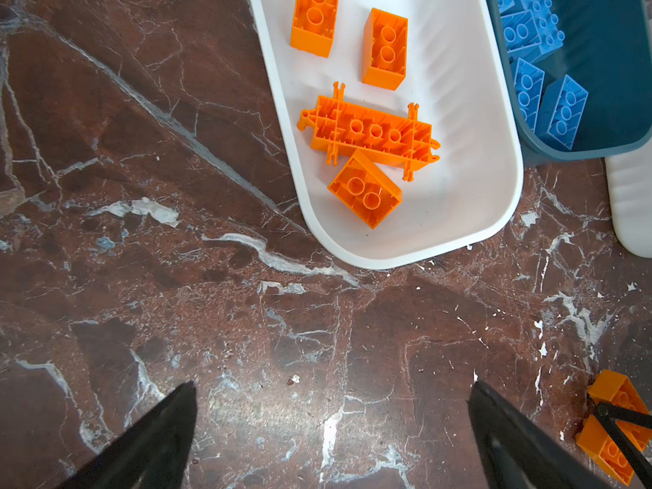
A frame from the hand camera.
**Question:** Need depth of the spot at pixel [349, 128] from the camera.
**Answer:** Approx. 20.8 cm

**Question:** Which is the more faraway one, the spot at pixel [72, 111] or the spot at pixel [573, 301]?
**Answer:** The spot at pixel [573, 301]

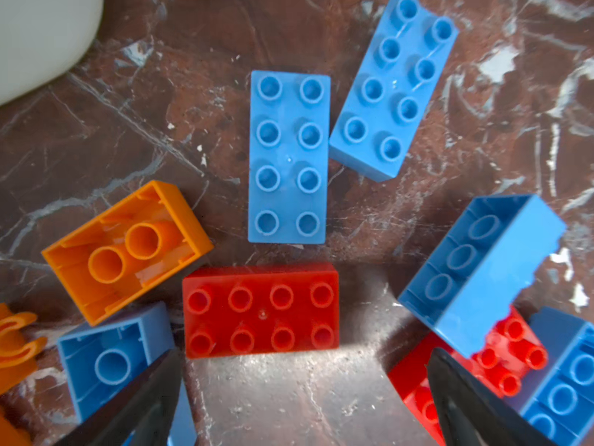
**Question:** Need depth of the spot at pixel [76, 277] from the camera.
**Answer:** Approx. 9.7 cm

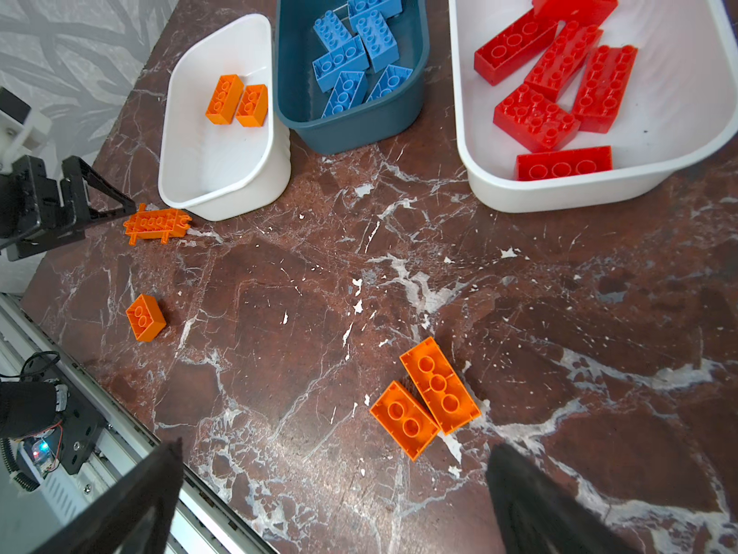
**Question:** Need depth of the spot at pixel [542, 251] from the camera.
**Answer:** Approx. 28.6 cm

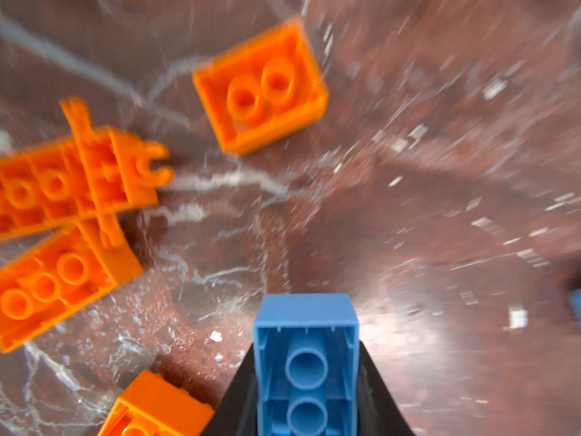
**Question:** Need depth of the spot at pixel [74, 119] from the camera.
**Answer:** Approx. 11.1 cm

